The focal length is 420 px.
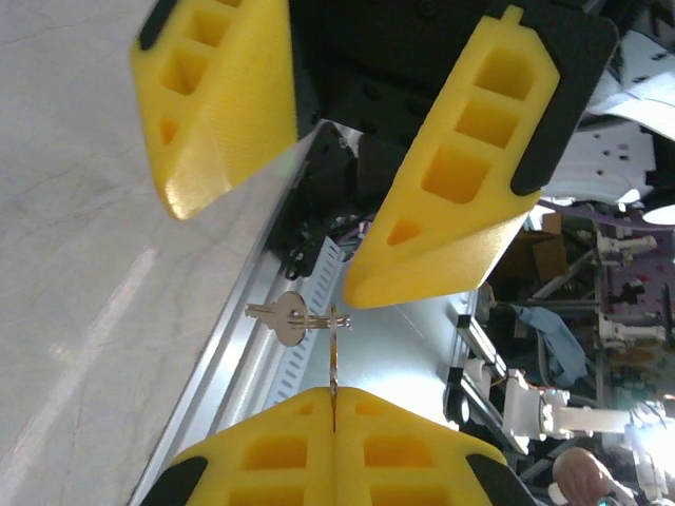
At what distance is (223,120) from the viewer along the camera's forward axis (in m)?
0.095

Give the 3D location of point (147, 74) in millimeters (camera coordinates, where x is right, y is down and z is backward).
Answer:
(-41, -40, -91)

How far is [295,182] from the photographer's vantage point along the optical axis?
1.529ft

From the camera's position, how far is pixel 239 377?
1.263ft

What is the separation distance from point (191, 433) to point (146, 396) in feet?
0.175

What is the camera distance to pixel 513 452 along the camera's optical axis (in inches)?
38.00

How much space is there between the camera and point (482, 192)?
0.249ft

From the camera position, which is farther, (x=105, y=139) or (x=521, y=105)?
(x=105, y=139)

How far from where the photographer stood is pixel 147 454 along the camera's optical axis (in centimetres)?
31.3

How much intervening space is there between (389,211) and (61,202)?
0.284 meters

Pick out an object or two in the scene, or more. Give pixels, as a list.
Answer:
- key [283,313]

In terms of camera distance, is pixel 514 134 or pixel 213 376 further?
pixel 213 376

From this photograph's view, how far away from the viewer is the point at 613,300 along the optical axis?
332.5 centimetres

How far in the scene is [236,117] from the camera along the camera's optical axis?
100 millimetres

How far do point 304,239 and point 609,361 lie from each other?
354.9cm

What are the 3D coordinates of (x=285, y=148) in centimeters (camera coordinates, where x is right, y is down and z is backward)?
(-1.5, -3.4, -13.4)

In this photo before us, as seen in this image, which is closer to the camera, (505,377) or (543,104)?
(543,104)

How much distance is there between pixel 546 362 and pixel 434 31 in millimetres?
2287
